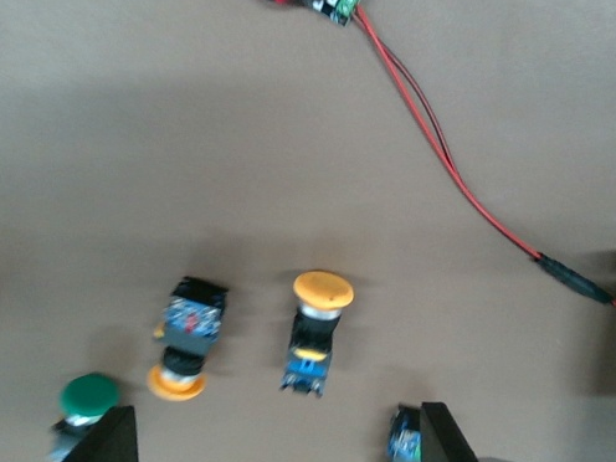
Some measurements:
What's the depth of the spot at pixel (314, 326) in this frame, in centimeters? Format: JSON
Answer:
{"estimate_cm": 30.6}
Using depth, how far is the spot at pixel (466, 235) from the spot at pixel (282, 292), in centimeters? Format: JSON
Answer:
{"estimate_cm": 12.8}
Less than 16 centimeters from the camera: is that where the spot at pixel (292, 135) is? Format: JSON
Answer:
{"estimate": false}
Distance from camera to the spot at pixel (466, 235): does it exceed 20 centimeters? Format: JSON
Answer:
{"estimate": true}
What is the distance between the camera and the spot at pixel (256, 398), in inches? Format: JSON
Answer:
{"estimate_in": 14.5}
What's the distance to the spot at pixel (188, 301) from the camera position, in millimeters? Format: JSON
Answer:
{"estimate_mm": 309}
